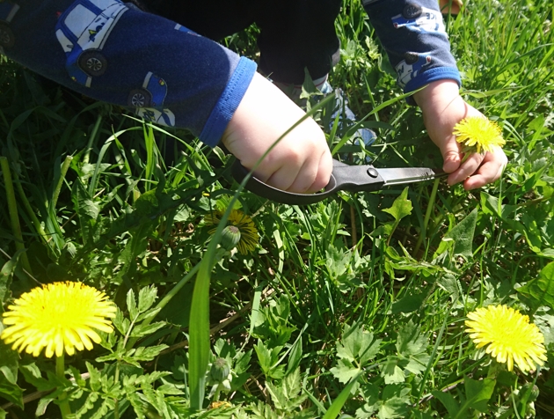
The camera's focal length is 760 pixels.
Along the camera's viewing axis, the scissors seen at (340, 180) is 631 mm out.
